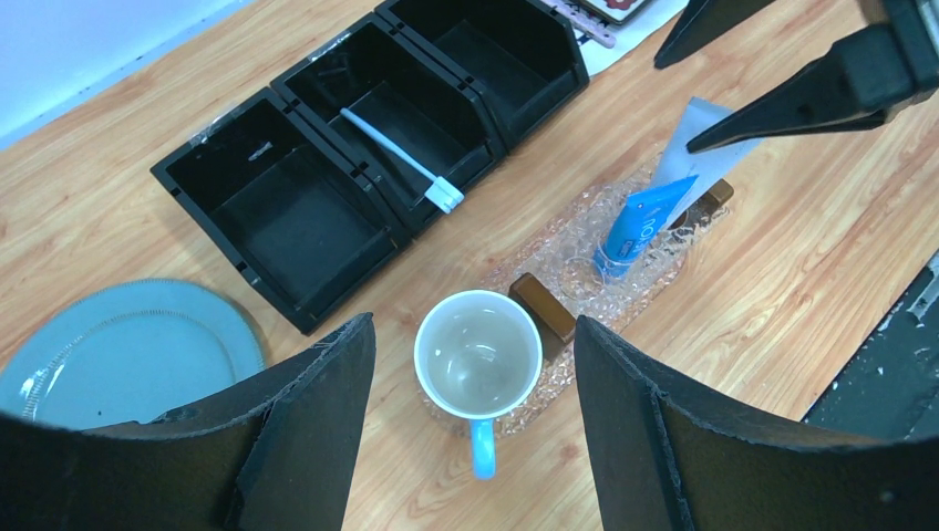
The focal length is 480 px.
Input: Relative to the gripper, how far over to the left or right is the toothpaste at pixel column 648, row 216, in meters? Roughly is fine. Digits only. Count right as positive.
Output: 0.11
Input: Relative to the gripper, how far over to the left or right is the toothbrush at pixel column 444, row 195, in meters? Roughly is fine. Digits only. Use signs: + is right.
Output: -0.03
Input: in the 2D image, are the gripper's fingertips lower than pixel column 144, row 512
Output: no
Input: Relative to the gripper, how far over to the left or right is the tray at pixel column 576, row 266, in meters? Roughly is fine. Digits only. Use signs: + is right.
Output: 0.09
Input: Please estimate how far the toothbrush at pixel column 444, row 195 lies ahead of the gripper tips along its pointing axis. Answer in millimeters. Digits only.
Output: 221
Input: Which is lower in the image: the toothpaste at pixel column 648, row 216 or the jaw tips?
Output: the jaw tips
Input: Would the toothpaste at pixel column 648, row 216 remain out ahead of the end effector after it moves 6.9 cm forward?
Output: yes
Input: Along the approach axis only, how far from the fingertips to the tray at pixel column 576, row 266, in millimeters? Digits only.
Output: 200
